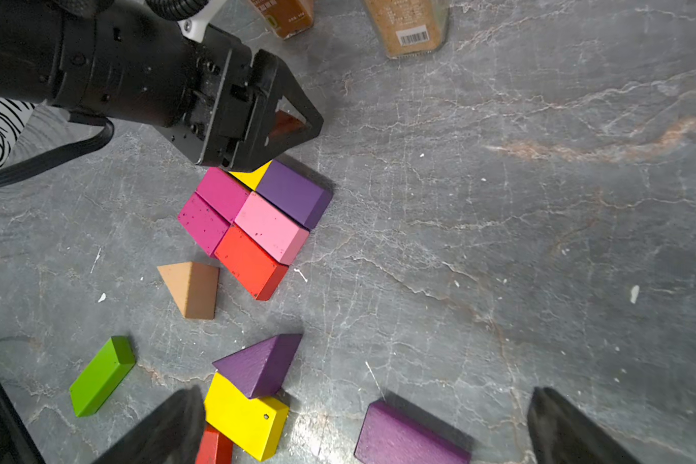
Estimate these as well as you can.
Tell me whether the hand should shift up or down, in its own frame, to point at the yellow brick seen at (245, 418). Down.
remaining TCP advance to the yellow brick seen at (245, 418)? 8.3 centimeters.
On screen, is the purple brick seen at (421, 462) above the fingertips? No.
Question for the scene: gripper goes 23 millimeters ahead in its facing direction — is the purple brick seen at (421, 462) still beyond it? Yes.
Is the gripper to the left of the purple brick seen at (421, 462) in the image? Yes.
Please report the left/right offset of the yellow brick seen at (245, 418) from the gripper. 8.2 centimeters left.
